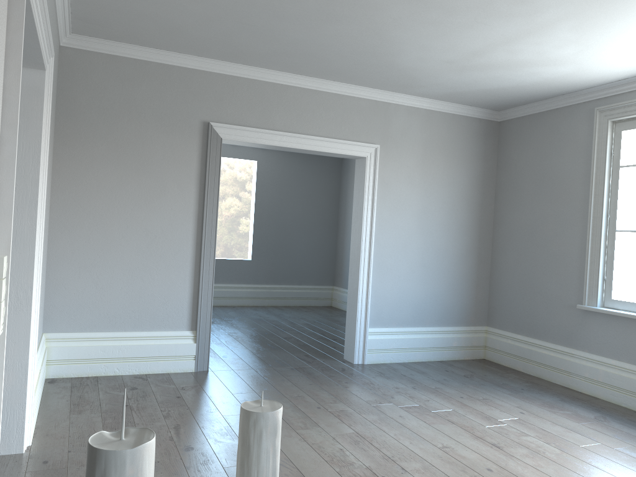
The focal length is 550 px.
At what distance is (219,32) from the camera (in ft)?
13.5

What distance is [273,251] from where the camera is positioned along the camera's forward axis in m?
9.40

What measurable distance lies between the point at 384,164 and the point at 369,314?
59.9 inches

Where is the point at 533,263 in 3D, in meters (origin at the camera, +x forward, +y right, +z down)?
(5.59, 2.19, 0.29)

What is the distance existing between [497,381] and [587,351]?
33.0 inches

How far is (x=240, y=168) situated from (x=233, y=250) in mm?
1722

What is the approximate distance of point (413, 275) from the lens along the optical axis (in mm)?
5769

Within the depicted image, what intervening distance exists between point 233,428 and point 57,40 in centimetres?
309

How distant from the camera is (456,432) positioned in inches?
146

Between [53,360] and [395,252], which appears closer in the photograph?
[53,360]

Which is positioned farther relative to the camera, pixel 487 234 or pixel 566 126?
pixel 487 234

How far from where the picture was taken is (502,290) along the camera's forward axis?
597cm

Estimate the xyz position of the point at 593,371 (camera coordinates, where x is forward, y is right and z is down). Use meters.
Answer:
(4.83, 2.42, 1.20)

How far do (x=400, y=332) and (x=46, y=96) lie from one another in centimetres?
398

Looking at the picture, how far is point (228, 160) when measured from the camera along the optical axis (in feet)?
37.5

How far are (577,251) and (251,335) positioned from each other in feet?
12.2

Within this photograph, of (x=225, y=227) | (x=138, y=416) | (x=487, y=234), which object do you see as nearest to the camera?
(x=138, y=416)

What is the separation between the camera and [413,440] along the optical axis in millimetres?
3504

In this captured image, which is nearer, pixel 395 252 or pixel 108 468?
pixel 108 468

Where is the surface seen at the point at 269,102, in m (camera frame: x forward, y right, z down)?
(5.09, -0.45, -1.23)

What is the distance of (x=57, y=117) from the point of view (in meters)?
4.39

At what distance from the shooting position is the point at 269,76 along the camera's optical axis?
5050 millimetres

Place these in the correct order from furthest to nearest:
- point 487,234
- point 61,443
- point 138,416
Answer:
1. point 487,234
2. point 138,416
3. point 61,443
